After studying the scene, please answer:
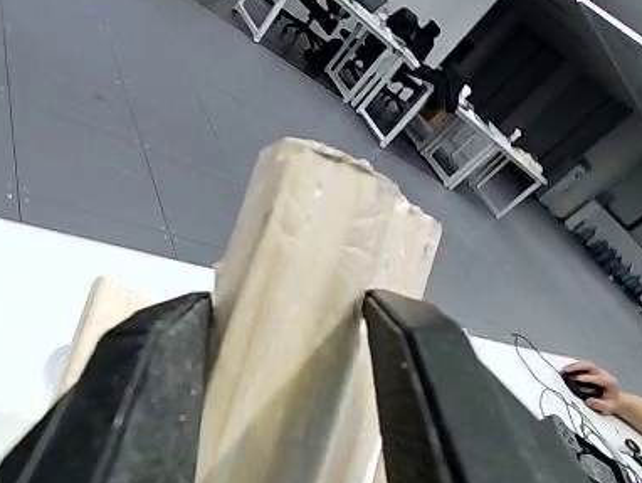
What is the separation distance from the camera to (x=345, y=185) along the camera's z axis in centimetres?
10.6

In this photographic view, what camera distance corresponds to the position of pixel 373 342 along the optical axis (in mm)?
90

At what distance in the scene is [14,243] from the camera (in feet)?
1.038

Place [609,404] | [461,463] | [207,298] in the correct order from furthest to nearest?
[609,404] → [207,298] → [461,463]

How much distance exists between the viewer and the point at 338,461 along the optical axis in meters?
0.106

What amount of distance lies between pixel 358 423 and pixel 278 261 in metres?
0.038

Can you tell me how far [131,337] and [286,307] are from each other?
0.031 meters

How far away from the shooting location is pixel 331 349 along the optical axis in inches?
3.81

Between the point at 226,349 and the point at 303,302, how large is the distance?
0.017 metres

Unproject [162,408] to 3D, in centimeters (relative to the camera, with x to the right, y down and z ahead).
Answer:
(-2.2, 2.3, 6.9)

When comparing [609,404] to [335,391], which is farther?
[609,404]

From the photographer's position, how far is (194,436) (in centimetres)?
8.2

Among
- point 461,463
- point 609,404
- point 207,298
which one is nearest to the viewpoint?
point 461,463

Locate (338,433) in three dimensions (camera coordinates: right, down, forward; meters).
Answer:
(0.004, 0.040, 0.102)

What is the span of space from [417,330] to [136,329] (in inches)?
1.67

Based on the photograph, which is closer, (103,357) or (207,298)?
(103,357)

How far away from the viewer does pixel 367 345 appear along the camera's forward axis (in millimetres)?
101

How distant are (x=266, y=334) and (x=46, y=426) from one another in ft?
0.137

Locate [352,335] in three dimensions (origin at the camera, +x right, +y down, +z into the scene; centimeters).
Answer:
(0.6, 1.9, 9.9)

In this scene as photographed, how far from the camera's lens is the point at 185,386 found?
7.9 centimetres

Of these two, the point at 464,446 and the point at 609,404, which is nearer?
the point at 464,446

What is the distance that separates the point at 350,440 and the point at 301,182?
0.179 ft

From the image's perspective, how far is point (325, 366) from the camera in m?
0.096
